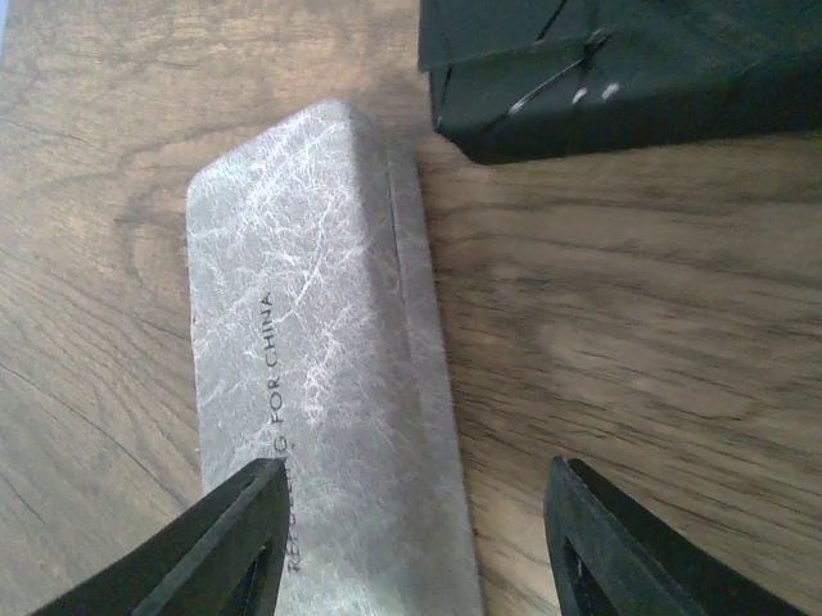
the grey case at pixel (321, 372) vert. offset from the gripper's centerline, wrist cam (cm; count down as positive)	-1
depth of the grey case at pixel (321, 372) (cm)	11
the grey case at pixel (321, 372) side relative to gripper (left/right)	left
